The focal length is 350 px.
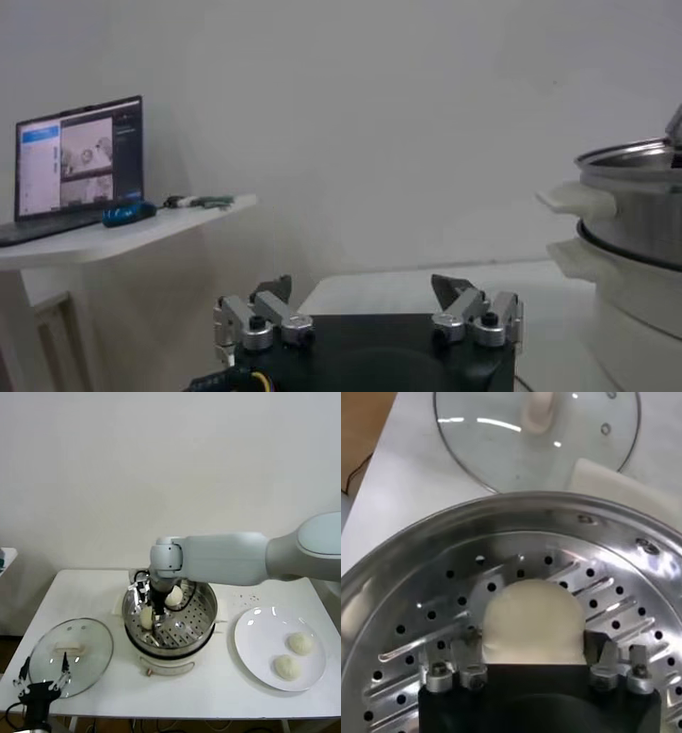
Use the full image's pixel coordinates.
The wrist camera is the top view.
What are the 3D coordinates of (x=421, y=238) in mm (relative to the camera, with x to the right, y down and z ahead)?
(159, 82, 721)

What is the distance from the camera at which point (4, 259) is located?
0.390 meters

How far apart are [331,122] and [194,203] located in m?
0.307

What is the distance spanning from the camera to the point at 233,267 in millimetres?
838

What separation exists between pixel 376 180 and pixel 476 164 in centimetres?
19.6

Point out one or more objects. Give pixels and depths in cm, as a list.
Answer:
- steamer [634, 213]: 26.4 cm
- laptop [80, 155]: 73.7 cm

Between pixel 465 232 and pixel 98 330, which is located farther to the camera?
pixel 98 330

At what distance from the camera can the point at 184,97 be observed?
79.2cm

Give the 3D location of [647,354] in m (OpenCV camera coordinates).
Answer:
(0.243, 0.124, 0.279)

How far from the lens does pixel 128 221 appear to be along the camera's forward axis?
502 mm

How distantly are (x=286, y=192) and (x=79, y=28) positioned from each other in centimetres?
64.2

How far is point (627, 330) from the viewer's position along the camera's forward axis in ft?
0.968

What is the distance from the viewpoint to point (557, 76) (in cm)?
60.8

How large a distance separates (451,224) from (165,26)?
755 mm

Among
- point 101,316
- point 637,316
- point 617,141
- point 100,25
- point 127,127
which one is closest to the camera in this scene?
point 637,316

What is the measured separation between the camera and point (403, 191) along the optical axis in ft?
2.336

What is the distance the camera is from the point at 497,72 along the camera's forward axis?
63.0cm

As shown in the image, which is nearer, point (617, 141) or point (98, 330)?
point (617, 141)
